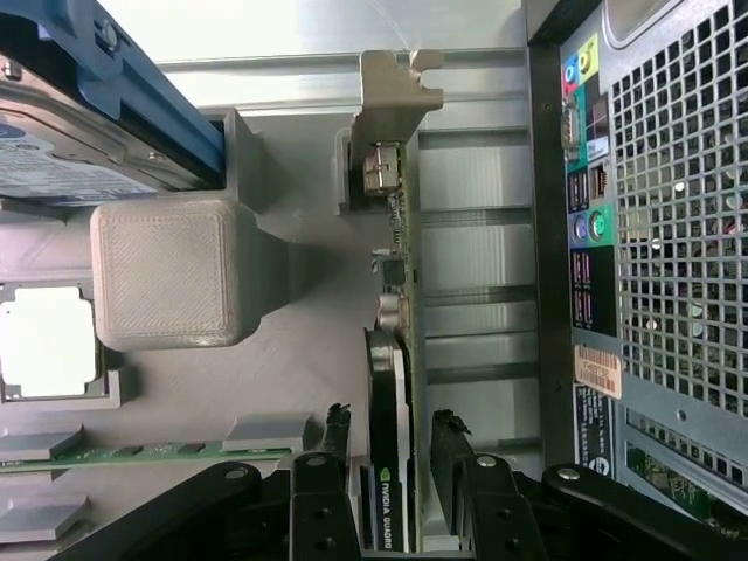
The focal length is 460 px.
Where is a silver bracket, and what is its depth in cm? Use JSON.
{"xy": [395, 102], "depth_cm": 10.4}
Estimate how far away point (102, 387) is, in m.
0.209
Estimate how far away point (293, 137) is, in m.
0.223
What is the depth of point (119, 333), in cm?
8.4
